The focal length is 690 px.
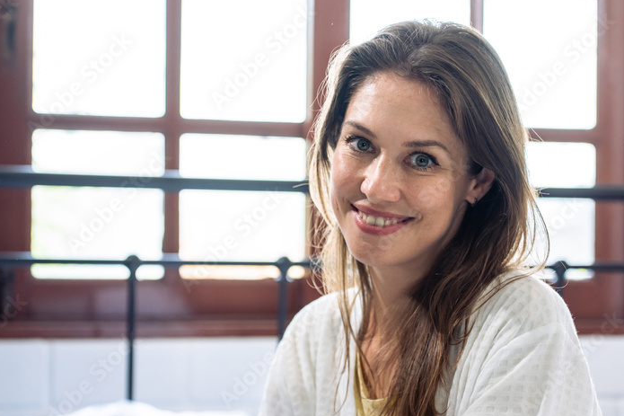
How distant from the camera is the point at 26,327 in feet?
5.00

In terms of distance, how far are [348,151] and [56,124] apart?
99 centimetres

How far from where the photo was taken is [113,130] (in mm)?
1626

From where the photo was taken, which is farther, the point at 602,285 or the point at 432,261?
the point at 602,285

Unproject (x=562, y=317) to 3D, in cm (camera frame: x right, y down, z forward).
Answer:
(28, 12, 75)

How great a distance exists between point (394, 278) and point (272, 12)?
99 centimetres

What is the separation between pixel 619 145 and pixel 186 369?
1.23 meters

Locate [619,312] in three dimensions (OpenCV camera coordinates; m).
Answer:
(0.80, 0.27, 1.78)

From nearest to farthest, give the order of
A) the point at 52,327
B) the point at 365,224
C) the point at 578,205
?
the point at 365,224 → the point at 52,327 → the point at 578,205

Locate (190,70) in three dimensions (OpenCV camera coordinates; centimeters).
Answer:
(-29, -33, 166)

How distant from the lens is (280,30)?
1.69m

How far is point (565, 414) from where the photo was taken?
2.25ft

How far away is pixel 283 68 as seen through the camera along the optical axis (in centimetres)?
170

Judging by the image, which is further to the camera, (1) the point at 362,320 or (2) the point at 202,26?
(2) the point at 202,26

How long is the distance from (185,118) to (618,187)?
98 centimetres

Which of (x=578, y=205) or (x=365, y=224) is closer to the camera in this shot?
(x=365, y=224)

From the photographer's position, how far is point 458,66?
782 millimetres

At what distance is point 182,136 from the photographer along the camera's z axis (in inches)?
65.0

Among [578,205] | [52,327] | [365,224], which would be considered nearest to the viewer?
[365,224]

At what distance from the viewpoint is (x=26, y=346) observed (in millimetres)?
1476

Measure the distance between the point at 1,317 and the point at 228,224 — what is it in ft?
1.82

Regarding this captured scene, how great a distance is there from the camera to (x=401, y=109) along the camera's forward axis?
2.63 ft

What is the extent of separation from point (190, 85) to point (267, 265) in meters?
0.51
